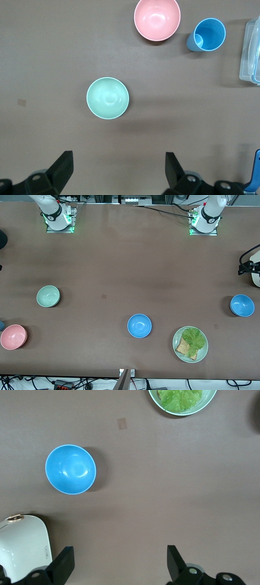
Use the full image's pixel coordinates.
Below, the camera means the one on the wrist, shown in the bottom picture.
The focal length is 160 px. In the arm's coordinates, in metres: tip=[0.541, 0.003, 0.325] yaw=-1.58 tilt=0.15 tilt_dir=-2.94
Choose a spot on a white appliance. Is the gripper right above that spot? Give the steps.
White appliance: pixel (22, 546)
Where the gripper would land: (124, 484)
Offset right in the image ≈ -0.264 m
Offset up in the image ≈ -0.132 m
Image right, in the arm's axes = (cos(yaw), sin(yaw)) = (cos(-1.58), sin(-1.58)) = (-0.009, -1.000)
Image up, in the arm's axes = (-sin(yaw), cos(yaw)) = (1.000, -0.009)
Move = offset right × image right + offset up × image up = -0.264 × (-0.009, -1.000) + (-0.132) × (1.000, -0.009) = (-0.130, 0.265) m
New position = tip + move = (0.541, 0.003) + (-0.130, 0.265) = (0.411, 0.268) m
Distance to move = √((-0.130)² + 0.265²) = 0.295 m
Lined up (within 0.02 m)? 0.295 ≥ 0.02, so no
